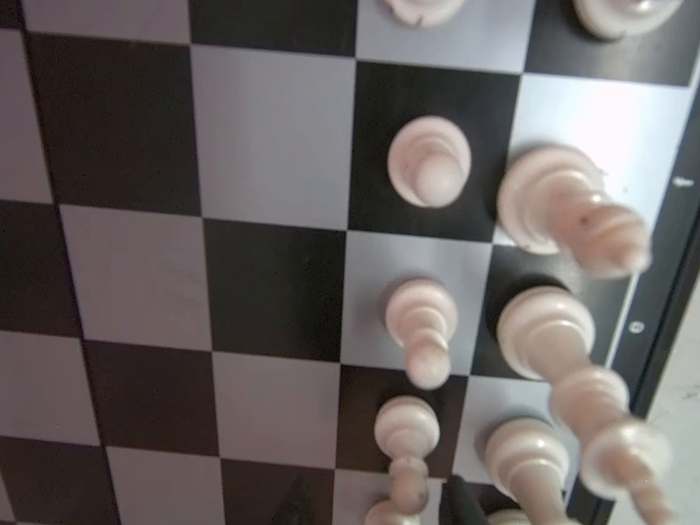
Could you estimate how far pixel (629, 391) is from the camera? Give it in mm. 98
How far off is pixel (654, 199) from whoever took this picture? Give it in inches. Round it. 3
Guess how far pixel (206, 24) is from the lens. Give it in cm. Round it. 8
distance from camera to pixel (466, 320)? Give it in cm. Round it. 10
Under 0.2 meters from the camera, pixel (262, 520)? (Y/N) Y.
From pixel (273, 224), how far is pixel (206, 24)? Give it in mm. 38
